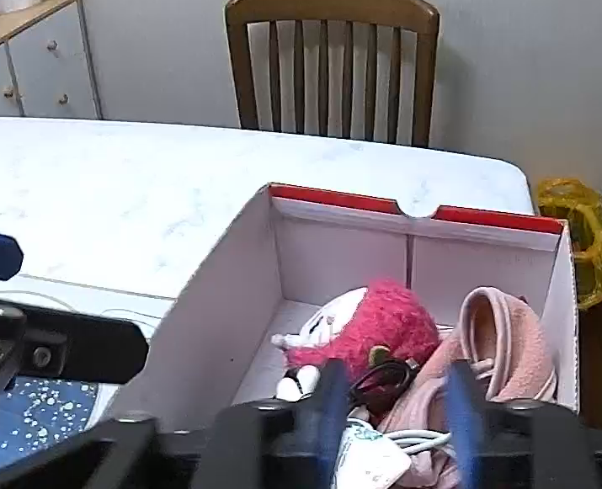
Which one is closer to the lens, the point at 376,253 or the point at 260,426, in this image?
point at 260,426

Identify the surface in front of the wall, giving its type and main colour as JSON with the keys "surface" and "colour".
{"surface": "table", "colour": "white"}

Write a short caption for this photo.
Open box of soft items and cables

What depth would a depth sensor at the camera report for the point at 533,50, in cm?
124.1

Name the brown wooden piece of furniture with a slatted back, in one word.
Chair

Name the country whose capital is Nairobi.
Nairobi is the capital of Kenya.

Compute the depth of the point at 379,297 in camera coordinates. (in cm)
37.0

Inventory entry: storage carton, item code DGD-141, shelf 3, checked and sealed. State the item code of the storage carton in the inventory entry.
DGD-141

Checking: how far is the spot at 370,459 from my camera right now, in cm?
27.8

